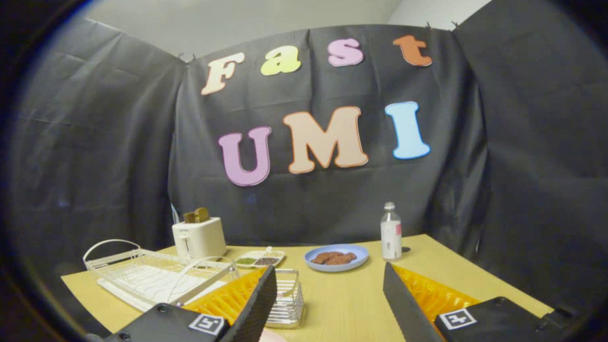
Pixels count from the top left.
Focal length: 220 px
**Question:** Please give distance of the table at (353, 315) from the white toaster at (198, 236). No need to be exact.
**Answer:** Around 52 centimetres.

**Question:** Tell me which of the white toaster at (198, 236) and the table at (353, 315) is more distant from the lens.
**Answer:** It's the white toaster.

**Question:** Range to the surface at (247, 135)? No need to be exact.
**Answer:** Roughly 106 centimetres.

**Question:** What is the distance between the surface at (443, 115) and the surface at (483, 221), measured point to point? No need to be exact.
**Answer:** Roughly 59 centimetres.

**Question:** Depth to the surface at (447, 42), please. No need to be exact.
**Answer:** Approximately 80 centimetres.

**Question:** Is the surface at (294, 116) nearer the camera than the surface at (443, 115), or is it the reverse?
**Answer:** Looks like the surface at (443, 115).

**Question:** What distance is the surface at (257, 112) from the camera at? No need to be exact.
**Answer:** It's 107 centimetres away.

